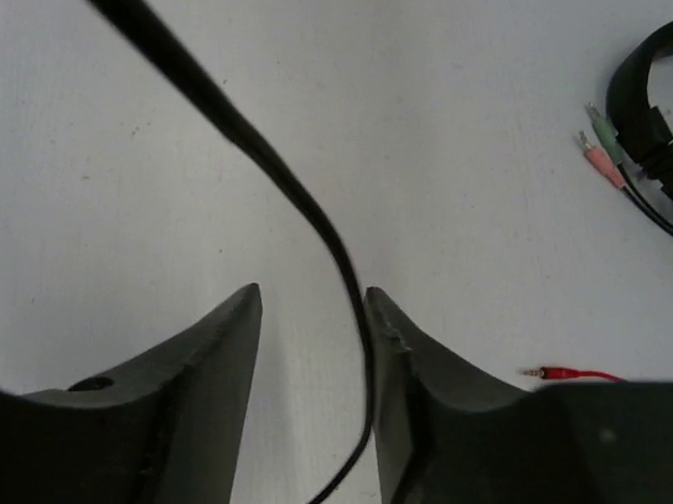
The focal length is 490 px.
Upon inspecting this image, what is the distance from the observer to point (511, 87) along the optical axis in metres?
0.324

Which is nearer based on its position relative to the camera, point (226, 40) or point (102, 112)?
point (102, 112)

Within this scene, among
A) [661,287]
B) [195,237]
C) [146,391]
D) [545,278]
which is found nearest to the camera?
[146,391]

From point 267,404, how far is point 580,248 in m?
0.213

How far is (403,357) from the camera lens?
3.54 inches

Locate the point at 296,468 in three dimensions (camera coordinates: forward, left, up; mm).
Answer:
(218, 18, -97)

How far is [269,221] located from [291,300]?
0.042 m

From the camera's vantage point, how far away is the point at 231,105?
0.849 feet

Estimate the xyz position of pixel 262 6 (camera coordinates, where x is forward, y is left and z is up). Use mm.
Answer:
(283, 44, 145)

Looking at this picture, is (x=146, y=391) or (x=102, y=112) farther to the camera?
(x=102, y=112)

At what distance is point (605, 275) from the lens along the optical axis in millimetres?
302

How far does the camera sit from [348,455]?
8.92 inches

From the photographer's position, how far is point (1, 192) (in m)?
0.213

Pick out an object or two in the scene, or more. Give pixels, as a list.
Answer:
- red plug (548,373)

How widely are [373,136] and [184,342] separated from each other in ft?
0.684

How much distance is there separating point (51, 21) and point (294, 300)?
189 millimetres

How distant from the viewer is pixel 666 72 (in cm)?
37.5

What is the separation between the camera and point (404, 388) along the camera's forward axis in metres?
0.076
